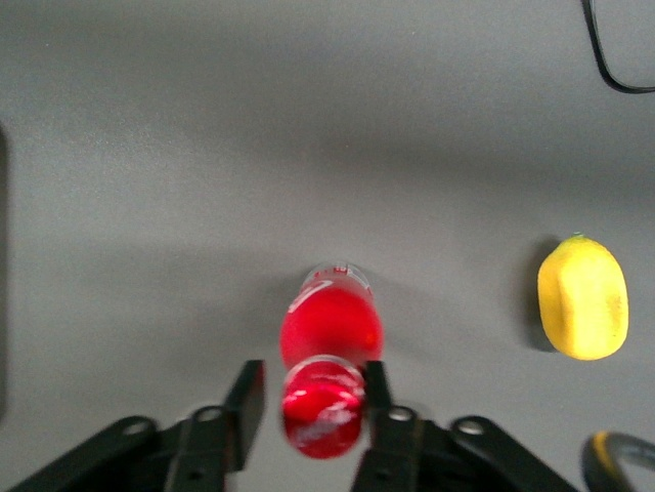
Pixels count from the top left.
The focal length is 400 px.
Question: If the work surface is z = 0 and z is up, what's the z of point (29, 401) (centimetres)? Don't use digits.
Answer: Zero centimetres.

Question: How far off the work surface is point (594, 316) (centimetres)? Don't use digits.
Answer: Four centimetres.

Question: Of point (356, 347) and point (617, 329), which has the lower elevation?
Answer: Point (617, 329).

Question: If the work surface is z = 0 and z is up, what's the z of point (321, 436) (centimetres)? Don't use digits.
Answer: Seventeen centimetres.

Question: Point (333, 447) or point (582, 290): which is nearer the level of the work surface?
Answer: Point (582, 290).

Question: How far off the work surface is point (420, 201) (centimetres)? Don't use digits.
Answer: Zero centimetres.

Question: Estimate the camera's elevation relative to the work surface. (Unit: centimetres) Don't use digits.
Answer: Twenty-nine centimetres.

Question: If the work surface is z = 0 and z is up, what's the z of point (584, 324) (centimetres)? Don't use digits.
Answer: Four centimetres.

